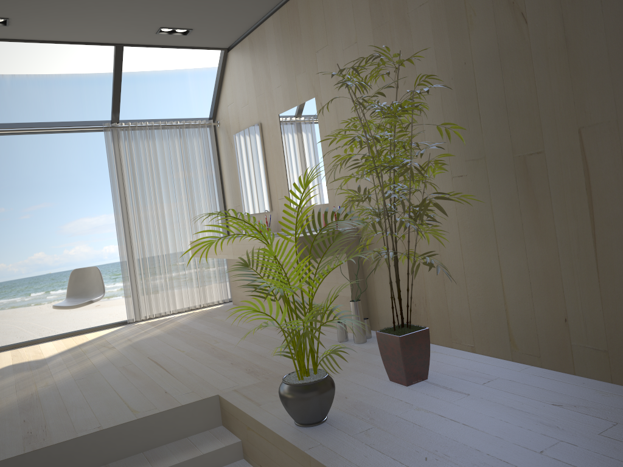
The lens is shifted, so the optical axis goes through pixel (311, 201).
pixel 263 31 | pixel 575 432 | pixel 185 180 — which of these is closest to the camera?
pixel 575 432

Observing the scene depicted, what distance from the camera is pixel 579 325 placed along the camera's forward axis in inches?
100

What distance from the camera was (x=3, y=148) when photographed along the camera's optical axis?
14.2m

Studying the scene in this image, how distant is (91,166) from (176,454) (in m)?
13.7

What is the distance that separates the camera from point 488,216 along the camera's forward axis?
116 inches

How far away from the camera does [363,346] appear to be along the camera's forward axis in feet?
11.8

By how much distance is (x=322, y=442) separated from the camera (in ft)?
7.25

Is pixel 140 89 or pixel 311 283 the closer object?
pixel 311 283

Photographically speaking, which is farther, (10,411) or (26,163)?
(26,163)

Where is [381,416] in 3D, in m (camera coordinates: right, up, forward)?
(0.31, -0.96, 2.40)

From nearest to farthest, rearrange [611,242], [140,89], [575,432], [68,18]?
[575,432]
[611,242]
[68,18]
[140,89]

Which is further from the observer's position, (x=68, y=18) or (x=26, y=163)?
(x=26, y=163)

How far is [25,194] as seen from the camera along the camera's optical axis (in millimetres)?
14355

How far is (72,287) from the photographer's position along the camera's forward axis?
16.9 ft

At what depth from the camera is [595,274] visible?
2452mm

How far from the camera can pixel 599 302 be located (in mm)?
2451

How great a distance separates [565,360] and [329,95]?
247 centimetres

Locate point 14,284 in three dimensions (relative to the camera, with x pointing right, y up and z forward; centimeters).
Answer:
(-777, -217, 1407)

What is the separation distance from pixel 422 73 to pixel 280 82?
6.02 feet

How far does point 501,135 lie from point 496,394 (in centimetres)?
129

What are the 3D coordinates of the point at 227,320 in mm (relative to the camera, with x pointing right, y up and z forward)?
(-800, -1138, 5151)

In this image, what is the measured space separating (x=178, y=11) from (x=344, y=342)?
3.03 meters

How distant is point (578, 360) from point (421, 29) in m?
2.01
